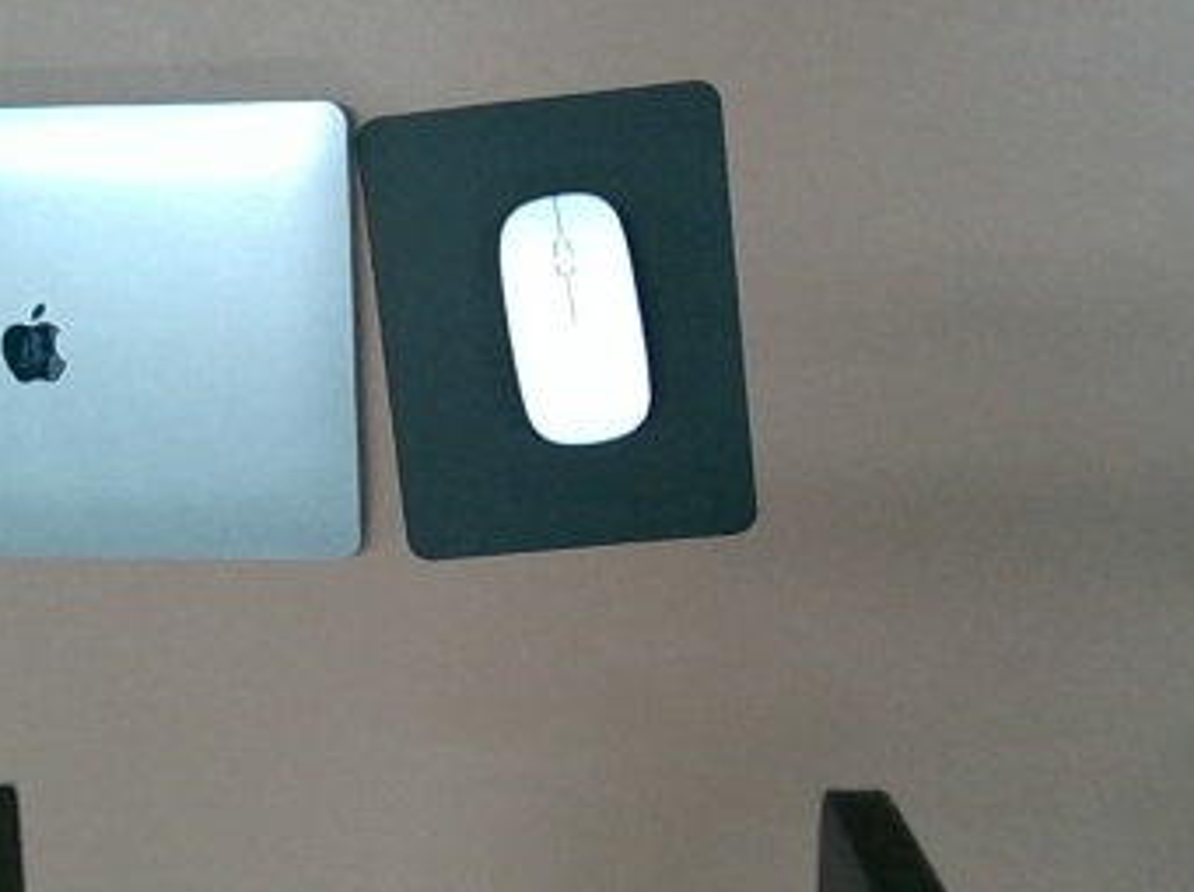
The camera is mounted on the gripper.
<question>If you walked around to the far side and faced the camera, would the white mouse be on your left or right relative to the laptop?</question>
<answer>left</answer>
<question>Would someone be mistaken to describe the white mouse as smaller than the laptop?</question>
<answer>no</answer>
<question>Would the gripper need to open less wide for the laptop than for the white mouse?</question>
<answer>no</answer>
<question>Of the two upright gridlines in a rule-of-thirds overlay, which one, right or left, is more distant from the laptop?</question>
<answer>right</answer>
